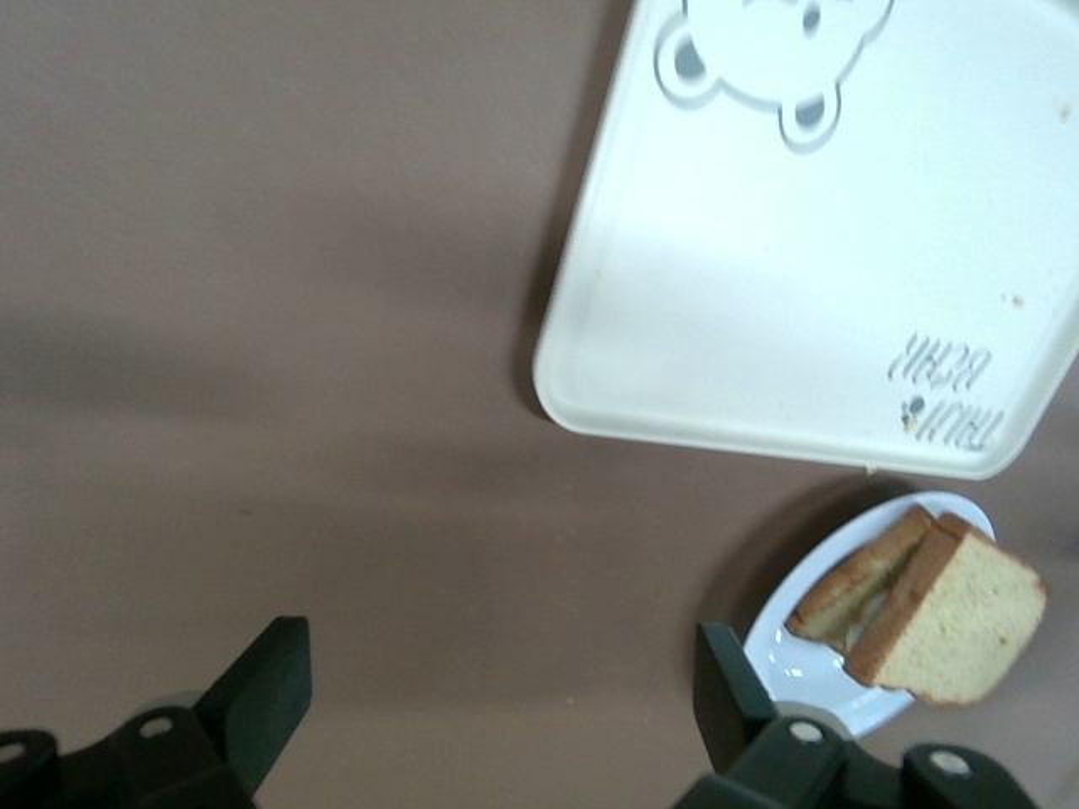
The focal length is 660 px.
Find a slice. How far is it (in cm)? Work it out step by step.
Pixel: (965, 607)
Opposite edges: (911, 689), (1001, 551)
Span in pixels = √((1001 − 911)² + (689 − 551)²) = 165 px
Physical span ≈ 10.1 cm
Depth = focal length × physical span ÷ span in pixels = 660 × 10.1 ÷ 165 = 40.4 cm
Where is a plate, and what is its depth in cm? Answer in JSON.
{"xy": [799, 673], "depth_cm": 46.3}
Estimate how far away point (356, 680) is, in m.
0.35
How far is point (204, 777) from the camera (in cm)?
8.6
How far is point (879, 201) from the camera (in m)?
0.34
